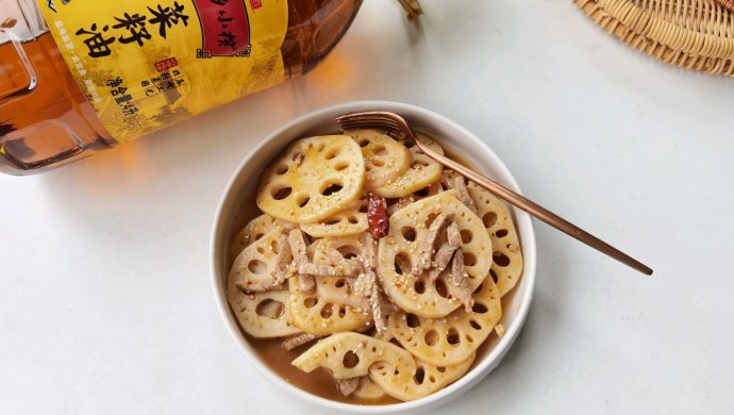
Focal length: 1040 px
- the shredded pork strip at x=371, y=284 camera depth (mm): 591
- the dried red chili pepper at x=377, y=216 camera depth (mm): 603
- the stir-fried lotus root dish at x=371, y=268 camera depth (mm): 596
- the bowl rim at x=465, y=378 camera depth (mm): 576
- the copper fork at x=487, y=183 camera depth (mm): 611
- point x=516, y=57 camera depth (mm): 695
